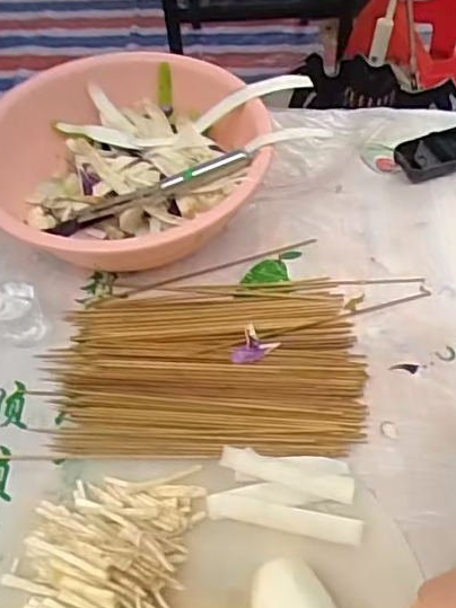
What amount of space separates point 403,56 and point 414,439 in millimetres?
1011

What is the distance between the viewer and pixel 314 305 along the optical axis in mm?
620

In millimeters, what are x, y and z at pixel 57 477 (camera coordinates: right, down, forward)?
(-140, 143, 528)

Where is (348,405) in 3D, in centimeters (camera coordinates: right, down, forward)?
(10.5, 8.8, 55.2)

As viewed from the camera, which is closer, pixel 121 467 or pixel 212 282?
pixel 121 467

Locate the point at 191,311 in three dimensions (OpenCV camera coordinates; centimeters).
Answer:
(-3.5, 0.8, 61.8)

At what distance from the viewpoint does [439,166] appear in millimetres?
692

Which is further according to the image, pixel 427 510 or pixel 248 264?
pixel 248 264

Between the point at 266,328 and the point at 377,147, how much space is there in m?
0.29

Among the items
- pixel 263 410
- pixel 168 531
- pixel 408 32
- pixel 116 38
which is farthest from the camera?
pixel 116 38

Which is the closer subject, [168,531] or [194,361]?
[168,531]

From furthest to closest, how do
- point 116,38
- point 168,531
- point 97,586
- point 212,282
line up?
point 116,38 → point 212,282 → point 168,531 → point 97,586

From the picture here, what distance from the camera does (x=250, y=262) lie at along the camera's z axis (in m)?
0.66

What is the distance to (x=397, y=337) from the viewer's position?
59.8 cm

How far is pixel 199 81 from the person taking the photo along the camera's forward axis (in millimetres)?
724

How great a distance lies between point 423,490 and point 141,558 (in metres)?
0.23

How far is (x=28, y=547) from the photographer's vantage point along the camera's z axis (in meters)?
0.48

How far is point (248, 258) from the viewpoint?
2.169 ft

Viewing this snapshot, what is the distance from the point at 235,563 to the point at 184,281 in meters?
0.27

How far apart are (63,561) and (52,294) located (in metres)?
0.27

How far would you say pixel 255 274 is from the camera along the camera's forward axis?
649 millimetres

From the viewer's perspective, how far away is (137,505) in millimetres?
500

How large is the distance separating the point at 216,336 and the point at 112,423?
0.402ft
